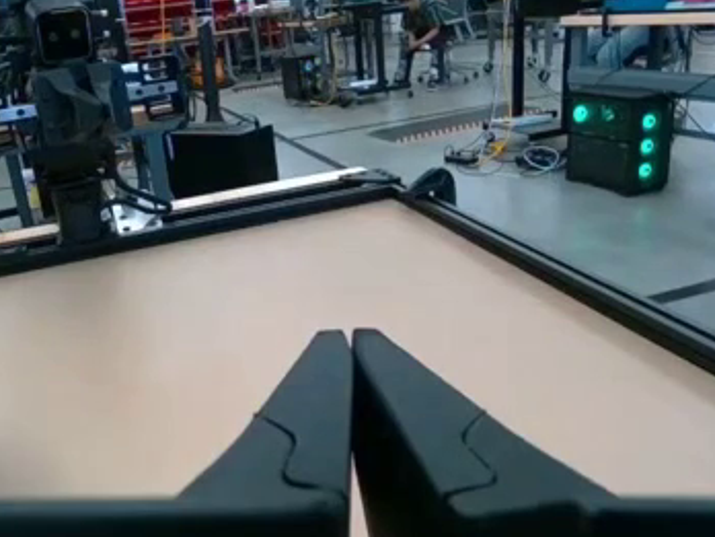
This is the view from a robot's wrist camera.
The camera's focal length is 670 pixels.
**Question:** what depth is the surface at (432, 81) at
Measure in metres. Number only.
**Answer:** 5.536

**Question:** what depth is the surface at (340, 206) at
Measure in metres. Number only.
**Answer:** 0.798

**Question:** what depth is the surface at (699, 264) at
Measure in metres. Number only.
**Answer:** 2.842

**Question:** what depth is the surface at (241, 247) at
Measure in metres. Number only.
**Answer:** 0.696

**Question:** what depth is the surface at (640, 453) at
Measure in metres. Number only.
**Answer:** 0.369

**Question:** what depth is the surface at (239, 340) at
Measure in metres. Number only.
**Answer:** 0.509

